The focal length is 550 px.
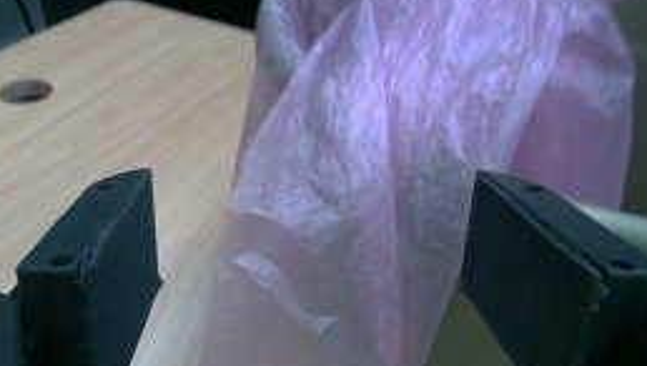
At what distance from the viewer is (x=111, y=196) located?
0.09 m

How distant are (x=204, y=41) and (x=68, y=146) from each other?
0.801 ft

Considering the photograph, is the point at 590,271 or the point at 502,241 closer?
the point at 590,271

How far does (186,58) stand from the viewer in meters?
0.59

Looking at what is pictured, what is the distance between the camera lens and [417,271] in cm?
12.1

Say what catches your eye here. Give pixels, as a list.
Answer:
- bag (377, 214)

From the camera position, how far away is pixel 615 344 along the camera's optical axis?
7.2cm

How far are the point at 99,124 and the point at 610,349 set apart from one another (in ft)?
1.53

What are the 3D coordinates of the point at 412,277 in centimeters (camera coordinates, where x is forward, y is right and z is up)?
(12.1, 1.9, -2.1)

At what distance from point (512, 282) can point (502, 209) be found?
0.46 inches

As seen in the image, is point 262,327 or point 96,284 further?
point 262,327

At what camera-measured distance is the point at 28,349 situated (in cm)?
6.5

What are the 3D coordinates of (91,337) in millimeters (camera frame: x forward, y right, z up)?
(71, -32, -21)

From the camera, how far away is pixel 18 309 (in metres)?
0.07

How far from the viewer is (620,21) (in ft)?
0.91

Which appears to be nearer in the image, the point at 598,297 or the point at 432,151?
the point at 598,297

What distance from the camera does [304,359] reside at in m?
0.12
